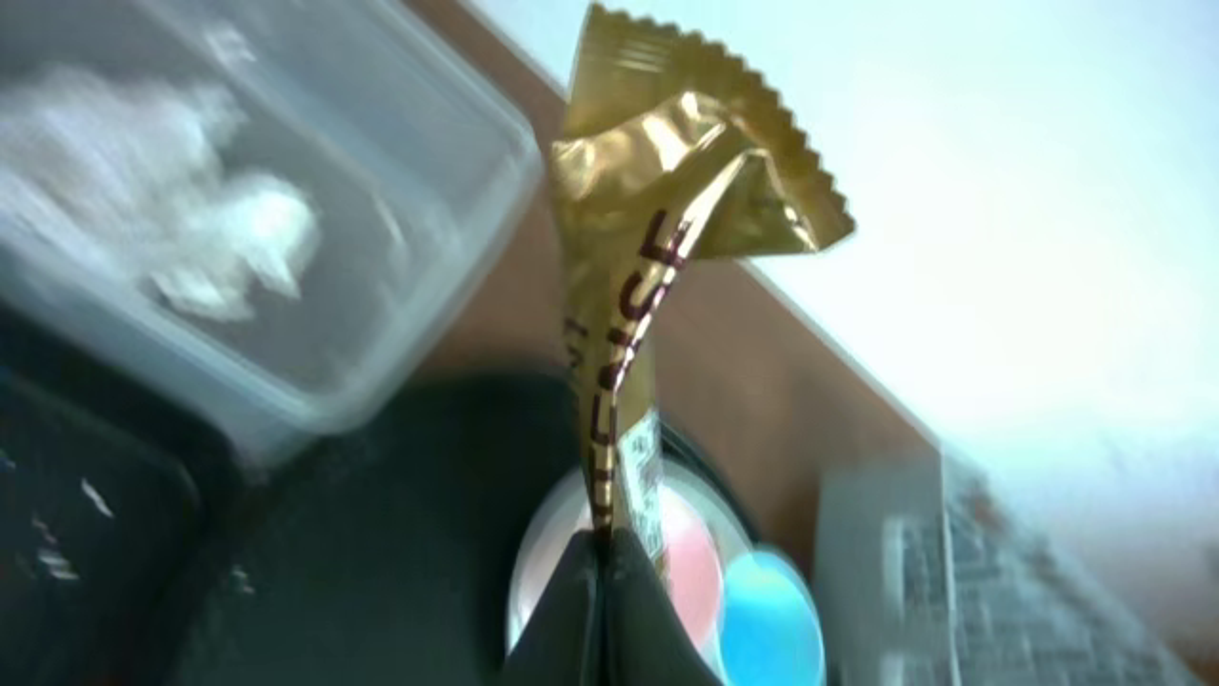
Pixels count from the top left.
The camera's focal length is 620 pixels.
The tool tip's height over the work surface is 0.230 m.
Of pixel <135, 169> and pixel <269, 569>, pixel <135, 169> is higher.
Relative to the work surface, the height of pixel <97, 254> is 0.036 m.
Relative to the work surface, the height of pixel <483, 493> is 0.000 m.
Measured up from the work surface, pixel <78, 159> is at 0.051 m.
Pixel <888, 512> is 0.059 m above the work surface.
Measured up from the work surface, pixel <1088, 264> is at 0.211 m.
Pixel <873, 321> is 0.043 m above the work surface.
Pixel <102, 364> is 0.023 m above the work surface.
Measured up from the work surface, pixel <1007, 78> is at 0.240 m.
